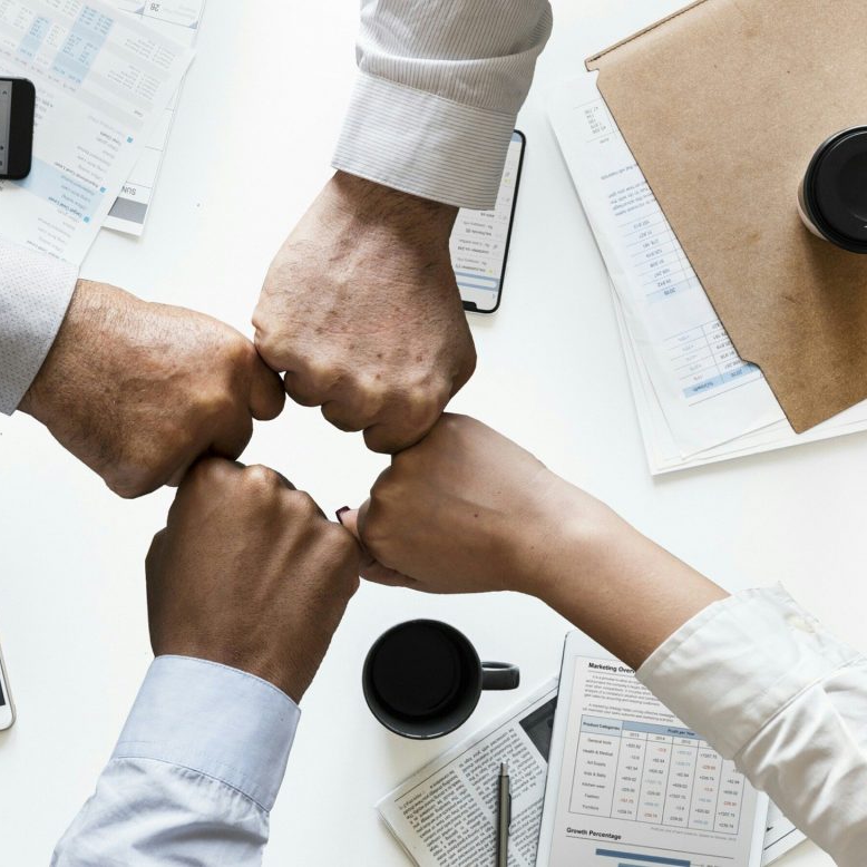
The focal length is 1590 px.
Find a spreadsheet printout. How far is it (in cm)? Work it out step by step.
Position in the image: (660, 283)
Endpoints: (564, 88), (731, 437)
Span in pixels = sqrt((731 - 564)^2 + (437 - 88)^2) = 387 px
Physical span: about 27.1 cm
Distance = focal length * physical span / span in pixels = 1590 * 27.1 / 387 = 111.3 cm
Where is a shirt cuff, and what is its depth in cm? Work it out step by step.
Position in the image: (740, 664)
Endpoints: (661, 699), (827, 632)
Span in pixels = sqrt((827 - 661)^2 + (699 - 632)^2) = 179 px
Physical span: about 10.3 cm
Distance = focal length * physical span / span in pixels = 1590 * 10.3 / 179 = 91.5 cm
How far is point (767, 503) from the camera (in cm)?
112.1
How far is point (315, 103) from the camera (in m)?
1.131
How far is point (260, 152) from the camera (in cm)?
112.7
